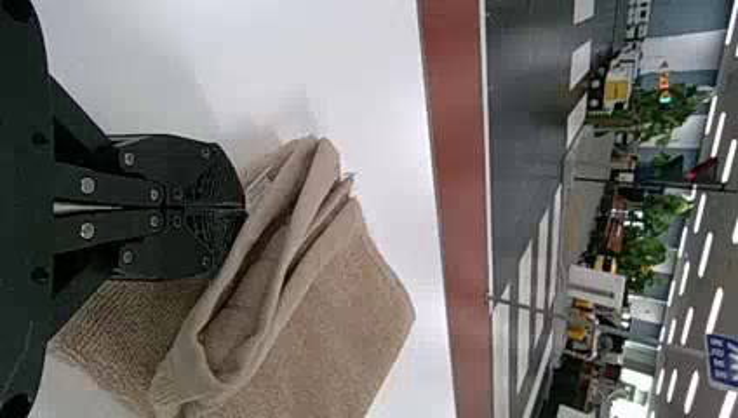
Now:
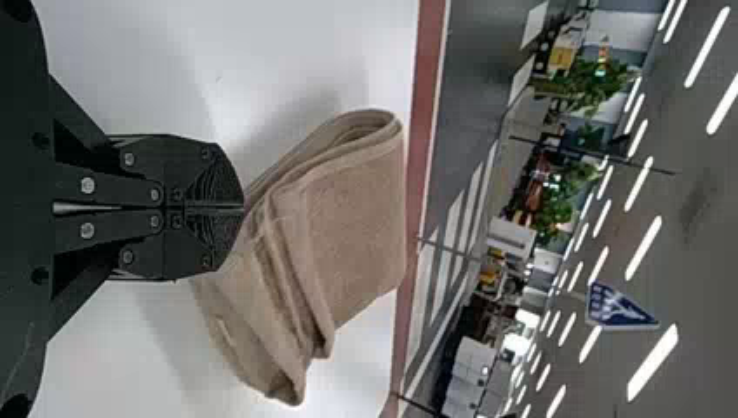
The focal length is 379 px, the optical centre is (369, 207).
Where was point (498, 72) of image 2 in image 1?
[549, 116]
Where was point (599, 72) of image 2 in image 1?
[664, 98]
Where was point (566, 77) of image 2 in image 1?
[627, 109]
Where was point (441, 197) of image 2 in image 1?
[507, 251]
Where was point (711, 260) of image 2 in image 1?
out of view
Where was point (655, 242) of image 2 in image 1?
out of view
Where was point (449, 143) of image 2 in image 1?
[508, 194]
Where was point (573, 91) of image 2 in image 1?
[638, 122]
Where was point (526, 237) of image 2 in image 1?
[614, 285]
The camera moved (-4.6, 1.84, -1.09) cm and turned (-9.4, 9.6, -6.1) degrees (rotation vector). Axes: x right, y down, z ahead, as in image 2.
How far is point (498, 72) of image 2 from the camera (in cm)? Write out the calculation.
Match in image 1: (549, 116)
Lens distortion: small
Without the rotation = (549, 116) rotated by (9.4, -9.6, 6.1) degrees = (494, 72)
Disparity in x = 494 - 498 = -4 px, too small to triangulate
Estimated depth ≈ 494.3 cm
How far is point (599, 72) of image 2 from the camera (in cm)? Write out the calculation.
Match in image 1: (664, 98)
Lens distortion: small
Without the rotation = (664, 98) rotated by (9.4, -9.6, 6.1) degrees = (597, 71)
Disparity in x = 597 - 599 = -2 px, too small to triangulate
Estimated depth ≈ 786.7 cm
